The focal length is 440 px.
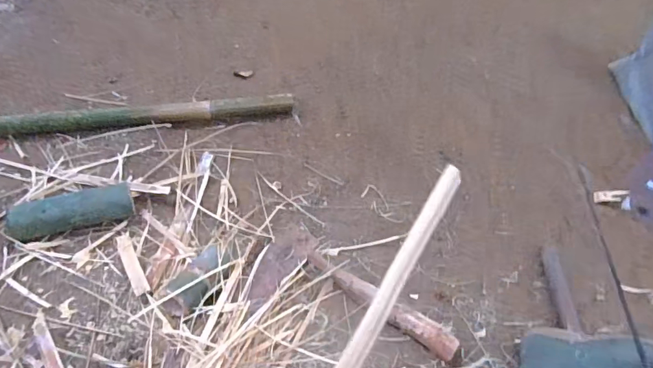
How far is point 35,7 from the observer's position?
1.77m

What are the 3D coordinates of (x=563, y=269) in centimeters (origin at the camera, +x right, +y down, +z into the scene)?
(55.4, 20.3, 108.5)

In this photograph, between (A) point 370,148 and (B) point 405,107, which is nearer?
(A) point 370,148

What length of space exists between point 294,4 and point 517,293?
1.58 meters

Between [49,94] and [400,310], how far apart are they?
126.6cm

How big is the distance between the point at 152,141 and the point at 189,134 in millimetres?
108

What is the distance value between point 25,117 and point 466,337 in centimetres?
124.9

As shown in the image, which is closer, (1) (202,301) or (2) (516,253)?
(1) (202,301)

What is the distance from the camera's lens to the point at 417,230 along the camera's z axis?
0.43m

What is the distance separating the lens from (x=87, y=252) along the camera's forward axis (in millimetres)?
926

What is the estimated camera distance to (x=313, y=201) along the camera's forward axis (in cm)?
116.5

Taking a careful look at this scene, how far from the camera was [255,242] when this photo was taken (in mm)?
999

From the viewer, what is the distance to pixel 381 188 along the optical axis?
122.6 centimetres

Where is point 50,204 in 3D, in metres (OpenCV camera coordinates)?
(-0.614, 0.046, 0.919)

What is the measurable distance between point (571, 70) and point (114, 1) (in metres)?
1.94

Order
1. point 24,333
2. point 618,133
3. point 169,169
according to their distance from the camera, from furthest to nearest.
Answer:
point 618,133 > point 169,169 > point 24,333

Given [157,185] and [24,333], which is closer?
[24,333]

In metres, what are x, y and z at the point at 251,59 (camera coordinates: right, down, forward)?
(-0.290, -0.475, 1.665)

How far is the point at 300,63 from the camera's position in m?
1.69

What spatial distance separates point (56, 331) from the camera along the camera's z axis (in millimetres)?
785

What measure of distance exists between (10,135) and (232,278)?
78.6 centimetres

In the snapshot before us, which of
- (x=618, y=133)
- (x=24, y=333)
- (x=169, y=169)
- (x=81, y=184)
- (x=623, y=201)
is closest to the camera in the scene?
(x=24, y=333)

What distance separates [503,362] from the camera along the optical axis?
89.6 centimetres
